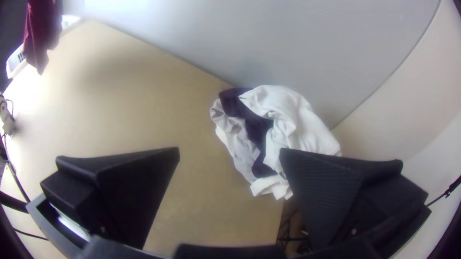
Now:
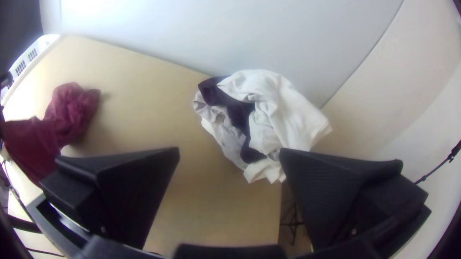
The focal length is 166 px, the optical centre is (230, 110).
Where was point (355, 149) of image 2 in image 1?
hidden
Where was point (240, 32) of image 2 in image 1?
[263, 44]
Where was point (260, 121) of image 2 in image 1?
[277, 139]
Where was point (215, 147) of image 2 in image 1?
[226, 158]
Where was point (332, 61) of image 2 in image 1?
[348, 85]
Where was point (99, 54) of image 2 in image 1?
[118, 44]
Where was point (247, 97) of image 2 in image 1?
[267, 114]
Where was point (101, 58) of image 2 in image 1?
[119, 49]
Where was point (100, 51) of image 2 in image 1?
[119, 41]
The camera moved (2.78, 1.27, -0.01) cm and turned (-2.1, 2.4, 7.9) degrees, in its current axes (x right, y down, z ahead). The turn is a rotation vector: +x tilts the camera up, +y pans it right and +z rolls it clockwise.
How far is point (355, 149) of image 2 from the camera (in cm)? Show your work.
In image 1: hidden, so can't triangulate
Estimated depth ≈ 62.5 cm
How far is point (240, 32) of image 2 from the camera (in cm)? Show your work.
In image 1: (263, 44)
Lens distortion: too large to triangulate
Estimated depth ≈ 59.4 cm
